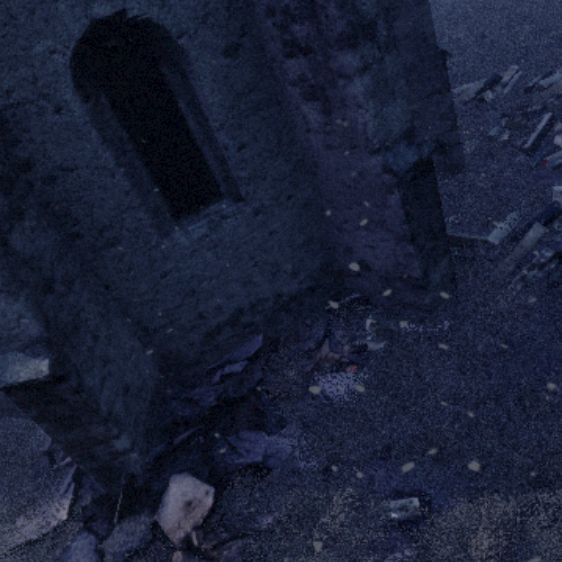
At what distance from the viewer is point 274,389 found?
225 inches

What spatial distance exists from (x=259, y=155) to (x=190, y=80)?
3.03 ft

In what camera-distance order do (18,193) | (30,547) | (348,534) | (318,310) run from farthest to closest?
(318,310) > (30,547) > (18,193) > (348,534)

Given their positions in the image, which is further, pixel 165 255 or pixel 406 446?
pixel 165 255

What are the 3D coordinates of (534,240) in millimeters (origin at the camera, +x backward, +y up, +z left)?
(-6088, 518, -3255)

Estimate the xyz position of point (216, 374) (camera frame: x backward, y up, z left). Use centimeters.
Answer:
(-615, -117, 73)

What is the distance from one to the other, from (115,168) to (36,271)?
1255mm

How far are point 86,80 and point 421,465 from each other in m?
4.57

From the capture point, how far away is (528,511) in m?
3.77

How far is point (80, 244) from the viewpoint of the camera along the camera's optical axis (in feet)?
17.8

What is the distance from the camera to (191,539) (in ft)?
14.8

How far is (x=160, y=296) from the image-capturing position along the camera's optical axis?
5906mm

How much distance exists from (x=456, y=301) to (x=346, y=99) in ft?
8.80

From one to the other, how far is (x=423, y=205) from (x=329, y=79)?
1571 mm

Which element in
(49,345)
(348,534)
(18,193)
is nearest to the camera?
(348,534)

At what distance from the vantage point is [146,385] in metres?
5.62

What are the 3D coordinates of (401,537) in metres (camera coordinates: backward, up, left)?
(-4.07, -2.27, -1.06)

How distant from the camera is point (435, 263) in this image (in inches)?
226

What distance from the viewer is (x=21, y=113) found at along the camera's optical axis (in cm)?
485

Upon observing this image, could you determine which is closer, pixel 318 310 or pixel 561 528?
pixel 561 528

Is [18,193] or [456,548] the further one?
[18,193]

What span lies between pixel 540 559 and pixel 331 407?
8.27 ft

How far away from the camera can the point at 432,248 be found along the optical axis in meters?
5.63
